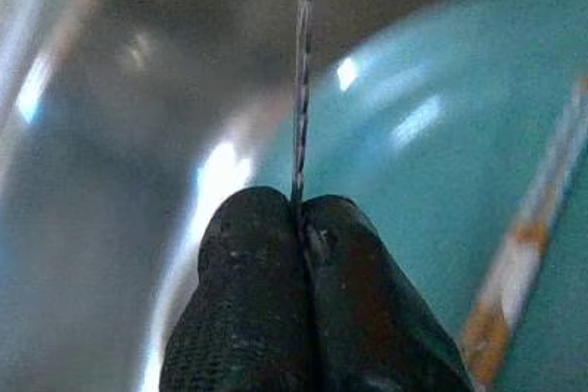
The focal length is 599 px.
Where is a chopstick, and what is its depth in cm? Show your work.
Position in the image: (531, 236)
Edges: (507, 229), (547, 244)
Apparent size = sqrt((547 - 507)^2 + (244 - 229)^2) = 43 px
Real size ≈ 1.4 cm
Depth = focal length * real size / apparent size = 599 * 1.4 / 43 = 19.5 cm
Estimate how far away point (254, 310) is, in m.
0.066
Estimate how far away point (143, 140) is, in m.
0.391
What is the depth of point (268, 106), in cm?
38.7
